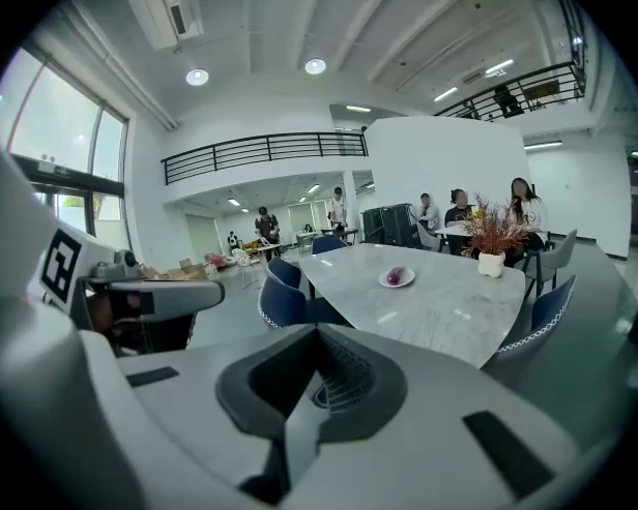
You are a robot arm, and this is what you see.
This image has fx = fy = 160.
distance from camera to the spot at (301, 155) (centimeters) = 400.2
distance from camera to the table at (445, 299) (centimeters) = 37.3
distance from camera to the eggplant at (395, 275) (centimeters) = 49.6
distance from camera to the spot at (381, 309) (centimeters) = 41.5
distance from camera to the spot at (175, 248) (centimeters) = 366.3
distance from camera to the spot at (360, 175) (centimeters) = 502.1
